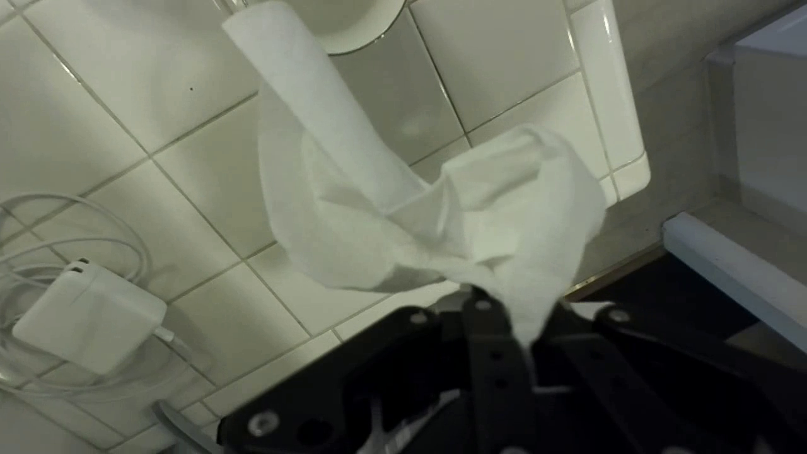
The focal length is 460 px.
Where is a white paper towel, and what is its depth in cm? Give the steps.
Position in the image: (379, 232)
Edges: (259, 122), (573, 274)
Size in the image = √((573 - 259)² + (274 - 122)²) = 349 px
Actual size ≈ 12.1 cm
Depth = focal length · actual size / size in the image = 460 · 12.1 / 349 = 15.9 cm
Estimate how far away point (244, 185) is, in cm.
37.8
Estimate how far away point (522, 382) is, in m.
0.090
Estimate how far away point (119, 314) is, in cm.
37.3
